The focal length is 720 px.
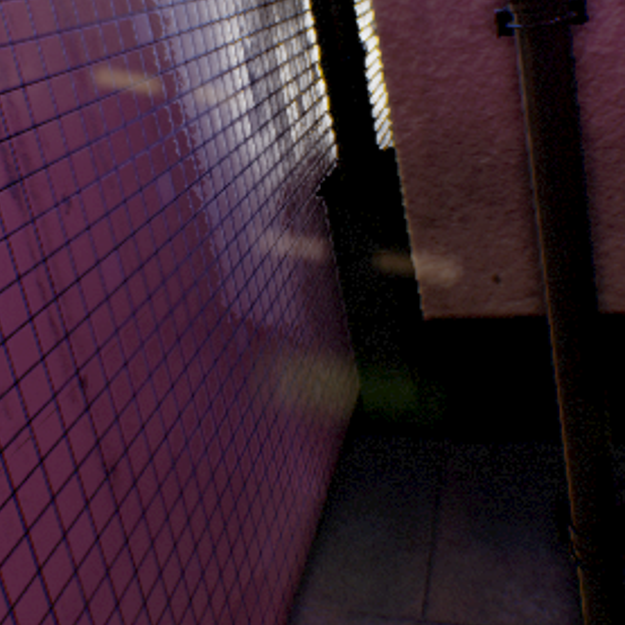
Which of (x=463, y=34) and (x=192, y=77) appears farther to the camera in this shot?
(x=192, y=77)

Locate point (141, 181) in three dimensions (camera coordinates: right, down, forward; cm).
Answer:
(-71, -55, 289)

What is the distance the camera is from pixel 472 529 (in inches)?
188

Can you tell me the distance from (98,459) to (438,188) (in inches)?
77.8

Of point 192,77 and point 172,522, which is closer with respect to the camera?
point 172,522

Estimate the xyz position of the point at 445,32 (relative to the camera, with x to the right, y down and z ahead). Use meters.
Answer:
(0.61, -1.28, 3.15)

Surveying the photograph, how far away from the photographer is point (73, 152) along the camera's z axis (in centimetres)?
244

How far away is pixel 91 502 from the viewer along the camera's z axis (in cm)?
259

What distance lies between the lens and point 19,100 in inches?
85.1

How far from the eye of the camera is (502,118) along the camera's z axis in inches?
130

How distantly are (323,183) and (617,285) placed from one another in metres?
2.36

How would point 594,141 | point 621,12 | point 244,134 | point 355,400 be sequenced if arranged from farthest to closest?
point 355,400
point 244,134
point 594,141
point 621,12

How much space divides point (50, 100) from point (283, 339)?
2455mm

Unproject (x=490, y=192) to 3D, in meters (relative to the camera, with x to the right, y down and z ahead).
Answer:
(0.84, -0.59, 3.48)

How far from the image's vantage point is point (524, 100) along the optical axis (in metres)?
2.86

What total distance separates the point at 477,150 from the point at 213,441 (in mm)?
1837

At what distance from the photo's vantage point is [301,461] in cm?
474

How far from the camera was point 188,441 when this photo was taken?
329cm

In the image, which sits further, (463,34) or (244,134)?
(244,134)

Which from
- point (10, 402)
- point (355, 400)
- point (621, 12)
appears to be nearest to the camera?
point (10, 402)

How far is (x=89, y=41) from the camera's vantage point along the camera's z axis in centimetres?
252

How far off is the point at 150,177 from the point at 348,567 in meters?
2.76

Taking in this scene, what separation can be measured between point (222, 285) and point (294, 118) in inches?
69.4
